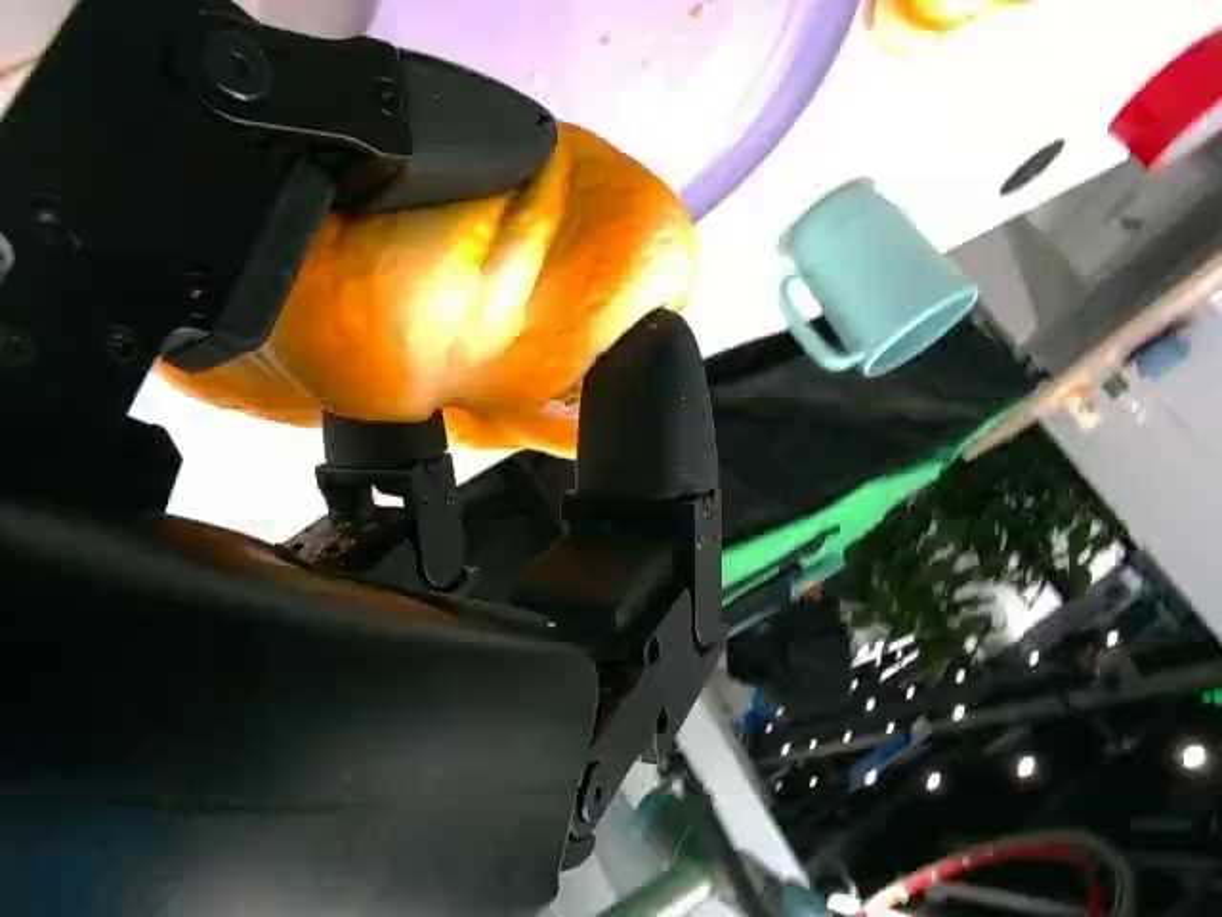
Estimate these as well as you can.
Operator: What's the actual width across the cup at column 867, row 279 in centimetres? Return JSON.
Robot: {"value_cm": 11.2}
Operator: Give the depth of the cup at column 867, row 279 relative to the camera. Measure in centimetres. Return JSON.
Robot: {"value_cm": 42.1}
